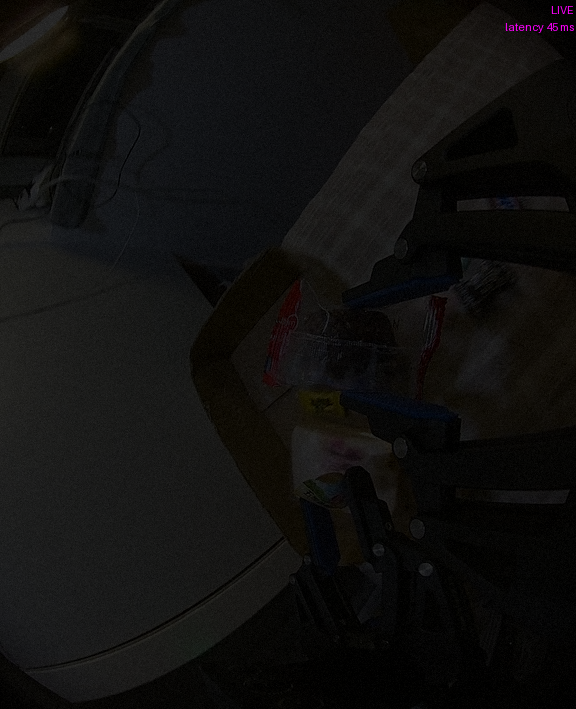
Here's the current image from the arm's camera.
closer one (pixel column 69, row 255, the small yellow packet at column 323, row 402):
The small yellow packet at column 323, row 402.
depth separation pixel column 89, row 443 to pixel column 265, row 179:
377 mm.
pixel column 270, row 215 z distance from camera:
715 mm.
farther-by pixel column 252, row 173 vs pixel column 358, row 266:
343 mm.
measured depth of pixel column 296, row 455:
239 mm.
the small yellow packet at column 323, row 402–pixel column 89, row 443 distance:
244 mm.
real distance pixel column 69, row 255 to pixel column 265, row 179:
499 mm.
